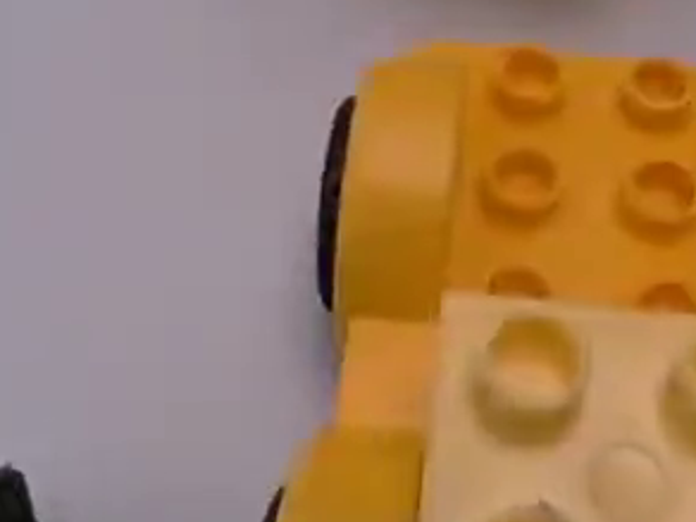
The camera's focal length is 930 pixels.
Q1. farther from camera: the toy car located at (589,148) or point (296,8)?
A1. Point (296,8)

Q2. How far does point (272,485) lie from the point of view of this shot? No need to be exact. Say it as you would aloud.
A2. Twelve centimetres

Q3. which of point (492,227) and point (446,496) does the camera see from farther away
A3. Point (492,227)

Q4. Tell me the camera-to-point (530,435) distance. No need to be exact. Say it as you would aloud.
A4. Eight centimetres

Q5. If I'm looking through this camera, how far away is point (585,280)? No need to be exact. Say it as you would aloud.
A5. Ten centimetres

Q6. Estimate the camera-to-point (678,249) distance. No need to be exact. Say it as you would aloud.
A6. Ten centimetres

